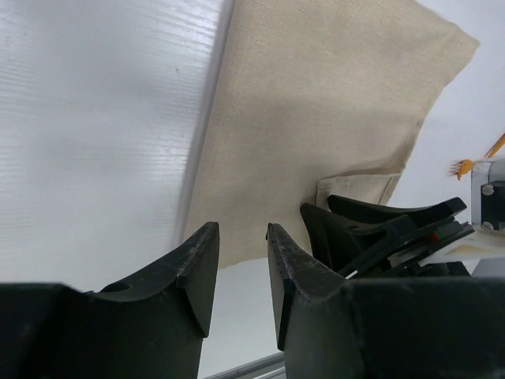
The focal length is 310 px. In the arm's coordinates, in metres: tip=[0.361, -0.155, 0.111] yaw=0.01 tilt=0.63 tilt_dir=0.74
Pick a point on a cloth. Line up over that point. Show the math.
Cloth: at (330, 84)
Where the gripper would land: (181, 160)
Error right in the image ≈ 0.132 m
Error up in the image ≈ 0.044 m
Image right, in the arm's axes = (cos(yaw), sin(yaw)) = (cos(0.01), sin(0.01)) = (1.000, 0.010)
Image up, in the arm's axes = (-sin(yaw), cos(yaw)) = (-0.010, 1.000)
Move = error right · image right + error up · image up = 0.132 · (1.000, 0.010) + 0.044 · (-0.010, 1.000) = (0.132, 0.045) m
New position = tip + move = (0.361, -0.155) + (0.132, 0.045) = (0.493, -0.110) m
Length of the move = √(0.132² + 0.045²) = 0.139 m
Lined up before moving (within 0.02 m)? 0.139 ≥ 0.02, so no
